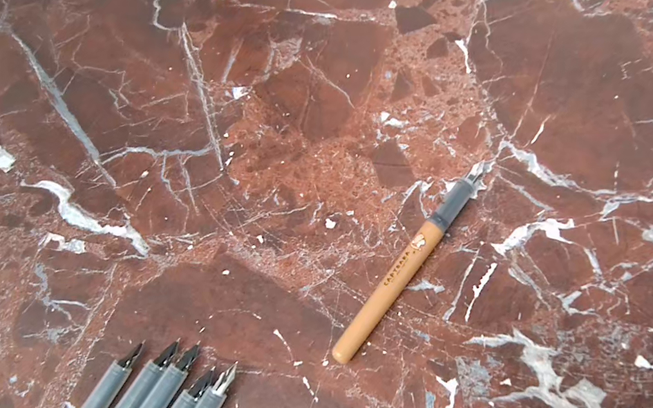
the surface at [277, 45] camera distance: 35.1 cm
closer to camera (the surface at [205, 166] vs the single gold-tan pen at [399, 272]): the single gold-tan pen at [399, 272]
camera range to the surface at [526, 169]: 24.3 cm
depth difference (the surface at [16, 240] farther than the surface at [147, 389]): 9.3 cm
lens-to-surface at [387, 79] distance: 30.5 cm
